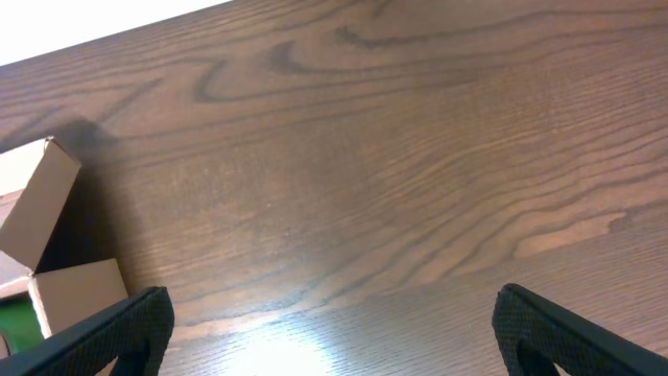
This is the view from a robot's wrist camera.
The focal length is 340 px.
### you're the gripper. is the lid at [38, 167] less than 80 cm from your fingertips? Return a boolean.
true

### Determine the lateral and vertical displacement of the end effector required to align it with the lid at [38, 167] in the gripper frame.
left by 26.7 cm, down by 3.9 cm

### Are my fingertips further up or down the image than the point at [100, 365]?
up

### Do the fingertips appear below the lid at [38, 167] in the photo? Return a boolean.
true

